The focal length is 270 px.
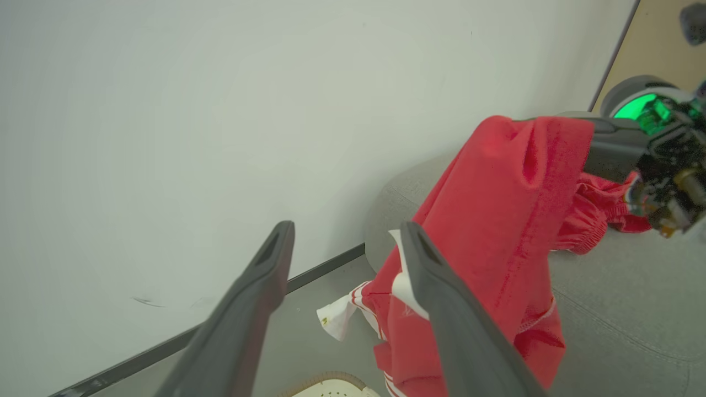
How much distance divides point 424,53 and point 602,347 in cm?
64.1

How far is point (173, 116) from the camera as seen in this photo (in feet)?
1.302

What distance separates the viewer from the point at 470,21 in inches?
25.60

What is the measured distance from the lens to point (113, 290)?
1.542 feet

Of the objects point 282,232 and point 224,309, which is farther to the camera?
point 282,232

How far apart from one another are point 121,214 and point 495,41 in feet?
3.204

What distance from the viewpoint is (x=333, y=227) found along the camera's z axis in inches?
29.65

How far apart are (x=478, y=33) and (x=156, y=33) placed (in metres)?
0.723

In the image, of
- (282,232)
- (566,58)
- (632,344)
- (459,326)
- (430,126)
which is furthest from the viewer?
(566,58)

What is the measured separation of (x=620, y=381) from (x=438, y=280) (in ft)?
1.399

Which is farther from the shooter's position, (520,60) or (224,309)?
(520,60)

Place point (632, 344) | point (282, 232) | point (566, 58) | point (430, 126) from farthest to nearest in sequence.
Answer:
point (566, 58)
point (430, 126)
point (632, 344)
point (282, 232)

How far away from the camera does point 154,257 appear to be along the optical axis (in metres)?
0.487

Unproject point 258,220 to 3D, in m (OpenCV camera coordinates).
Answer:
(-0.212, 0.020, 0.588)

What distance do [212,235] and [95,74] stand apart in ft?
1.040

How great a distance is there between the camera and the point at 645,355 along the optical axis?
0.295 meters

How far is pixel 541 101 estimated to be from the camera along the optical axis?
1138mm

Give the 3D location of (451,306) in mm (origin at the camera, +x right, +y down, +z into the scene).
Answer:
(25, 25, 70)

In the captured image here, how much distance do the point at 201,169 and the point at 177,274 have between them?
0.233m

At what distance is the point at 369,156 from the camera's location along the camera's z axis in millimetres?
694

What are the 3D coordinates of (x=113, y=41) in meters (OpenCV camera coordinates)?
(-0.304, -0.215, 0.315)

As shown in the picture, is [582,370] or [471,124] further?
[471,124]

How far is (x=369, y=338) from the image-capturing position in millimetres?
662
